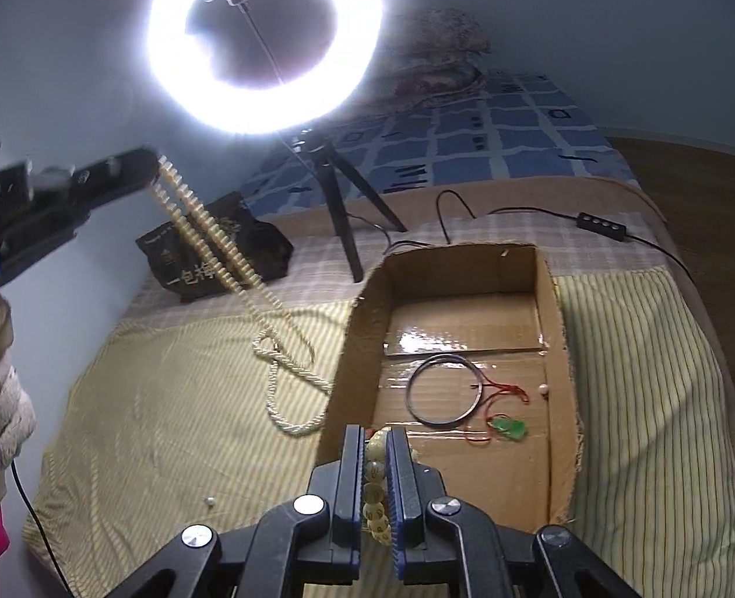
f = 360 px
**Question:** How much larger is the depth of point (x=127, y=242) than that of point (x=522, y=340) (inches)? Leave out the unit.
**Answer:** 14.5

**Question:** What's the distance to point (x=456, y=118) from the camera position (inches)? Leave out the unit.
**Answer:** 35.0

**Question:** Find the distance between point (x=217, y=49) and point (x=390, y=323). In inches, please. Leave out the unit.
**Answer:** 15.2

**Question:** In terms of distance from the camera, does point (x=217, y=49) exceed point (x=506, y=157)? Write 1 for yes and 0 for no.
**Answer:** 0

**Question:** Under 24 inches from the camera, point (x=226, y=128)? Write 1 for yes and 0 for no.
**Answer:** 1

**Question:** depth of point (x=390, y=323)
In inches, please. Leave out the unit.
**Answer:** 15.0

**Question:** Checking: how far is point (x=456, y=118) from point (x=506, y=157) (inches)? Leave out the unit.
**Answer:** 13.2

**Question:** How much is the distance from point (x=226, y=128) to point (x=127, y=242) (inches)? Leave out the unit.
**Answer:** 19.0

